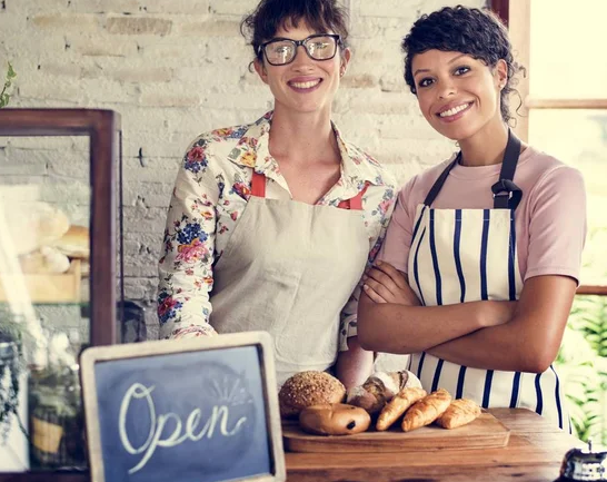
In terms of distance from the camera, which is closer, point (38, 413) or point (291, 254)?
point (38, 413)

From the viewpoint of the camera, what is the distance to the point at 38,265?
114 cm

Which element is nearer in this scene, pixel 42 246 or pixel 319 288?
pixel 42 246

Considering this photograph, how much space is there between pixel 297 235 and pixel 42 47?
117 cm

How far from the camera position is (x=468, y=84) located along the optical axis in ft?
6.65

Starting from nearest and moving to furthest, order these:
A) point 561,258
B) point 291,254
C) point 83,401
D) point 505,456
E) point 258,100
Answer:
point 83,401 → point 505,456 → point 561,258 → point 291,254 → point 258,100

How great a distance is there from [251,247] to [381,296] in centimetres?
36

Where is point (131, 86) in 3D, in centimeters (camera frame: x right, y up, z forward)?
(-57, 51, 271)

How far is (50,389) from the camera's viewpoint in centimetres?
116

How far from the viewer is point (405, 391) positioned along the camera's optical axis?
58.5 inches

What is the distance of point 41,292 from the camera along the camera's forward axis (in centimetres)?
115

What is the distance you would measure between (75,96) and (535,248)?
1604 millimetres

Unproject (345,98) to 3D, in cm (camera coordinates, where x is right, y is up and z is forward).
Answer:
(14, 49, 281)

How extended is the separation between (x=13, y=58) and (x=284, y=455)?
1.93 meters

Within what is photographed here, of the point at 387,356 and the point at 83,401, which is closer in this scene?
the point at 83,401

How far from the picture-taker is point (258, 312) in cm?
218

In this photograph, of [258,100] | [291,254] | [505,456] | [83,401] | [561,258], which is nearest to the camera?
[83,401]

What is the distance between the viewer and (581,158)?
10.1 feet

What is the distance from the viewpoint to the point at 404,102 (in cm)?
281

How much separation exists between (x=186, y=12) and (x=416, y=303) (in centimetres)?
132

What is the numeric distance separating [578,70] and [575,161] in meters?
0.34

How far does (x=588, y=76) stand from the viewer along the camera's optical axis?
120 inches

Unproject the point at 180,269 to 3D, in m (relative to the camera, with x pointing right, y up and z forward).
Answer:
(-0.31, -0.07, 2.06)
